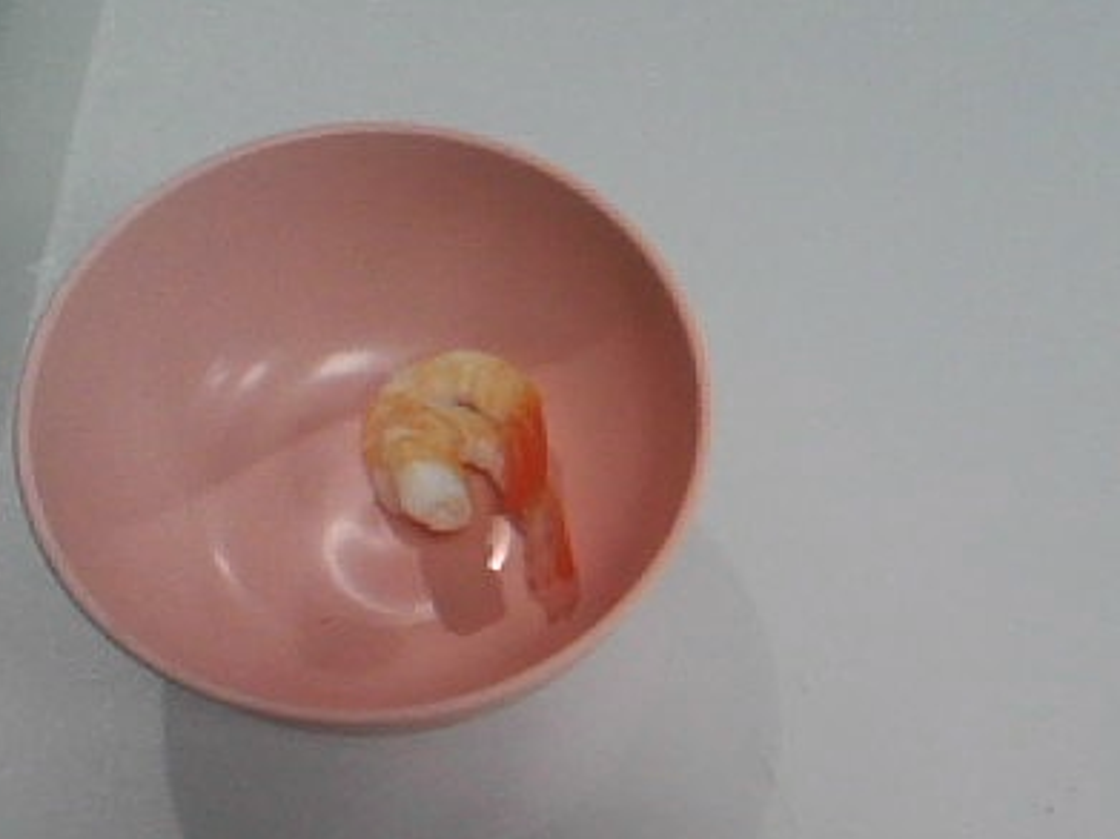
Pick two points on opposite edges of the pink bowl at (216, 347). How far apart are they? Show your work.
Actual size ≈ 13.2 cm
Edge pixels: (18, 426), (706, 426)
Apparent size = 706 - 18 = 688 px
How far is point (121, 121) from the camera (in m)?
0.373
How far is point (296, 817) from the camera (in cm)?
30.6
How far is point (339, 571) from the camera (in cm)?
31.5
